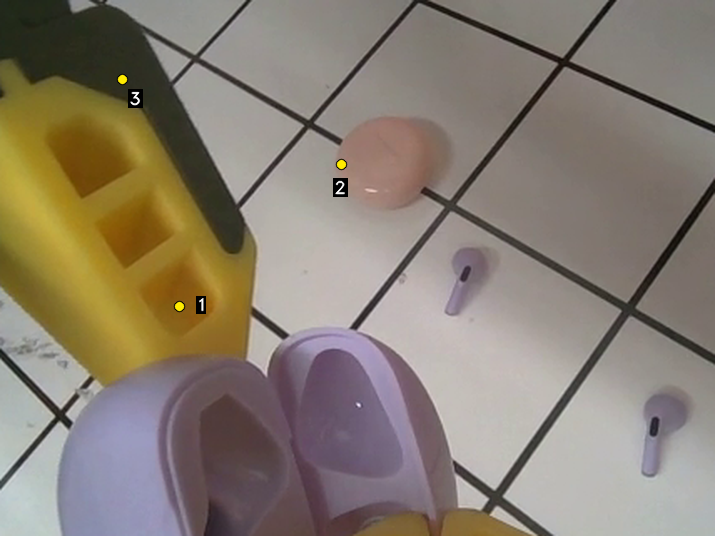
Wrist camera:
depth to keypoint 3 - 0.101 meters
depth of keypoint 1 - 0.105 meters
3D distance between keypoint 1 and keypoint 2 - 0.240 meters
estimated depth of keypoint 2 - 0.337 meters
